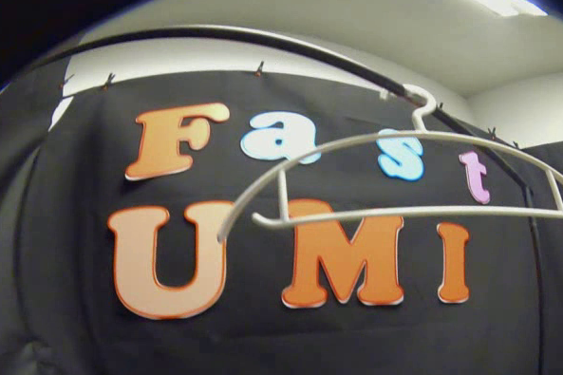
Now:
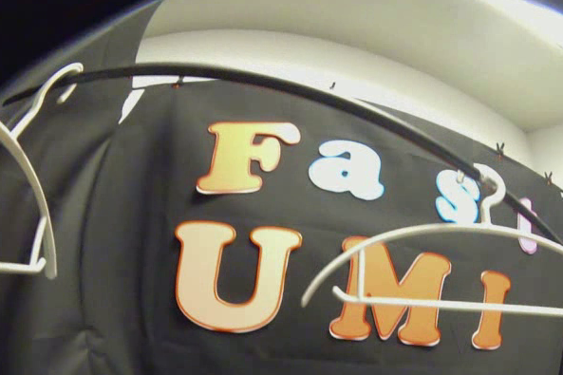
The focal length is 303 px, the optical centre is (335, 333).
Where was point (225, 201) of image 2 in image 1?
[156, 185]
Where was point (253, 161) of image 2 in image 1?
[181, 142]
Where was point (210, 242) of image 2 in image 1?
[143, 227]
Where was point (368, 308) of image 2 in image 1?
[321, 271]
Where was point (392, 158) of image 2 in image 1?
[327, 123]
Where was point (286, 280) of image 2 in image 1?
[228, 254]
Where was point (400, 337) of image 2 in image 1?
[360, 299]
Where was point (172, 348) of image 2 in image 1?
[120, 346]
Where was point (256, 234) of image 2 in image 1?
[191, 211]
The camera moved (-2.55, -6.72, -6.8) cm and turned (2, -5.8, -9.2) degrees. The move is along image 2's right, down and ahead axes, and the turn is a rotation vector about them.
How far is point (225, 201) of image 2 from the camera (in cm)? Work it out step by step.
In image 1: (156, 185)
Lens distortion: too large to triangulate
Depth by eye ≈ 69.8 cm
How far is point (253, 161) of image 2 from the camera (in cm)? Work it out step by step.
In image 1: (181, 142)
Lens distortion: too large to triangulate
Depth by eye ≈ 71.7 cm
